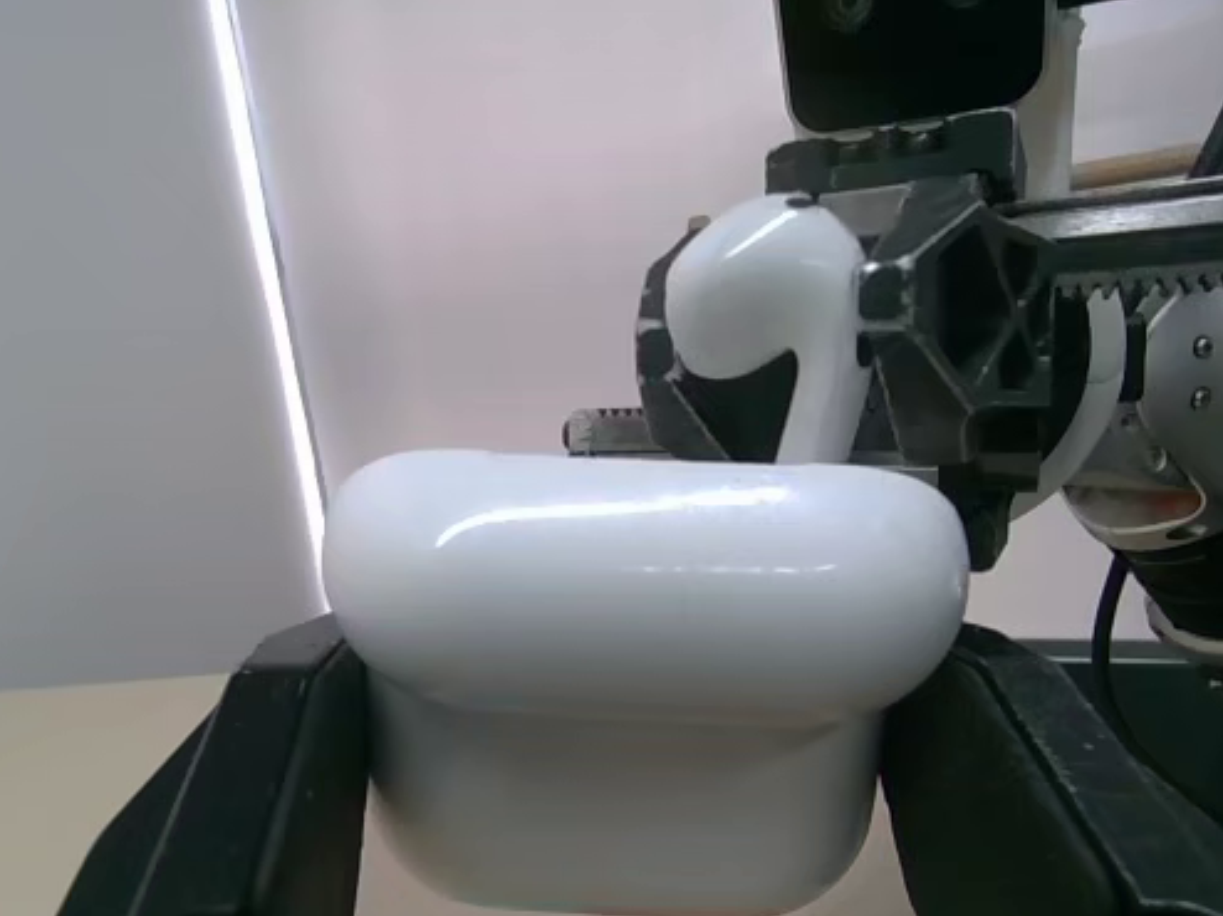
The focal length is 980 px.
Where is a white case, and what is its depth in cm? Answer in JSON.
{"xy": [649, 672], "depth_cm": 7.6}
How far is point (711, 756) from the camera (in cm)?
8.8
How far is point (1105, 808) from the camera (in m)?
0.062
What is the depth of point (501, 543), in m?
0.076
